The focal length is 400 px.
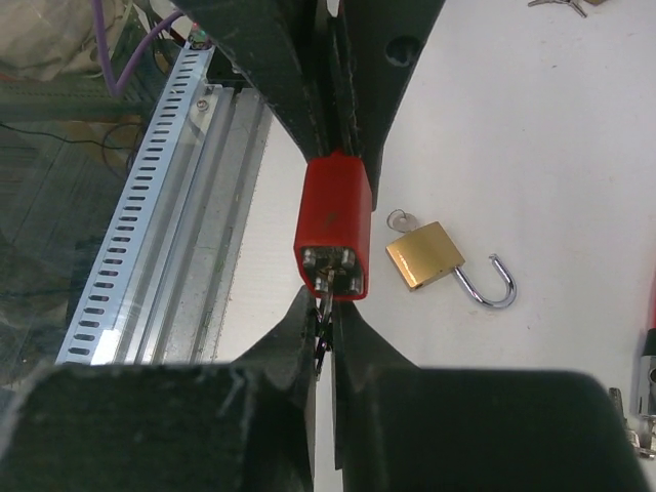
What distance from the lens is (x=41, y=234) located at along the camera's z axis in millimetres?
364

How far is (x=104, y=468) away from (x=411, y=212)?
1.060ft

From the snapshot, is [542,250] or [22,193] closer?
[542,250]

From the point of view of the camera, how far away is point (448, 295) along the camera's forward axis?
0.30 m

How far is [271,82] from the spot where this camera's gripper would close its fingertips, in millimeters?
80

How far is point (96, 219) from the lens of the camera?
0.37 metres

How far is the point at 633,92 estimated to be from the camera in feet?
1.21

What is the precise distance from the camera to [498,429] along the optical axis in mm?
31

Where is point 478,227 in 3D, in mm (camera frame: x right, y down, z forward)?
(122, -18, 326)

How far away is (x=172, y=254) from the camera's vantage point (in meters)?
0.34

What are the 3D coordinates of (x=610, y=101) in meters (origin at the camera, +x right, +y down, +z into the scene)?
(0.261, -0.136, 0.367)

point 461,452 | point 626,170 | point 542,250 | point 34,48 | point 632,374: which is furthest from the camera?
point 34,48

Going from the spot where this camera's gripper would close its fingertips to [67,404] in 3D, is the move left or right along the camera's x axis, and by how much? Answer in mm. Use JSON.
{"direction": "left", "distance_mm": 20}

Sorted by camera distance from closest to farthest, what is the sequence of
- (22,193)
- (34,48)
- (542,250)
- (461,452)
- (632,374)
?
1. (461,452)
2. (632,374)
3. (542,250)
4. (22,193)
5. (34,48)

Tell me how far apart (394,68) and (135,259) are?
0.32 metres

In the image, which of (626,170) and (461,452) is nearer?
(461,452)

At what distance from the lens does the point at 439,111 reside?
0.38 meters

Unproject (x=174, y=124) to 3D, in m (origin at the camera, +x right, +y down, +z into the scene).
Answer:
(-0.159, -0.128, 0.408)

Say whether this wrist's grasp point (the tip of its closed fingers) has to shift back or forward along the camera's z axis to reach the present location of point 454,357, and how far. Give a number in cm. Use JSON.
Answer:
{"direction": "forward", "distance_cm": 13.6}

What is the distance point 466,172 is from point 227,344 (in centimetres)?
24.7

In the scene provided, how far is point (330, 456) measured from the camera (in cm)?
26.7

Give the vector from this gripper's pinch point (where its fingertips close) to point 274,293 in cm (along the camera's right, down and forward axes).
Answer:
(-4.3, 1.8, 16.9)

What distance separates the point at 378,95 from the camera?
9.8 centimetres

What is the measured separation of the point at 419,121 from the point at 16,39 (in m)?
0.81

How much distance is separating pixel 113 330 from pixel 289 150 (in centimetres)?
21.7

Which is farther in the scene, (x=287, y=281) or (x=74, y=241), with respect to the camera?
(x=74, y=241)

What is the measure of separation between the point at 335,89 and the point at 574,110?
36.0 centimetres
